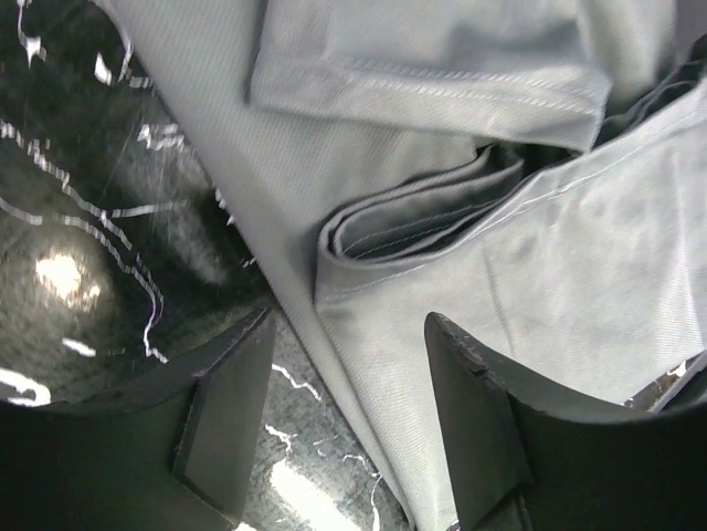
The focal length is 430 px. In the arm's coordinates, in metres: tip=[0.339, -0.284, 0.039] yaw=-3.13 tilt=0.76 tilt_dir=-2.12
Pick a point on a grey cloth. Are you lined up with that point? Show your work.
Grey cloth: pixel (285, 170)
Spot straight below the gripper: (327, 308)
Error right in the picture ≈ -0.014 m
Error up in the picture ≈ 0.051 m
Picture right, in the arm's axes = (cos(yaw), sin(yaw)) = (cos(-3.13), sin(-3.13)) = (-1.000, -0.012)
Picture up, in the arm's axes = (-sin(yaw), cos(yaw)) = (0.012, -1.000)
Move = error right × picture right + error up × picture up = -0.014 × (-1.000, -0.012) + 0.051 × (0.012, -1.000) = (0.015, -0.051) m
Goal = tip + move = (0.339, -0.284) + (0.015, -0.051) = (0.354, -0.335) m
Distance to move = √(0.015² + (-0.051)²) = 0.053 m
Lined up (within 0.02 m)? 0.053 ≥ 0.02, so no
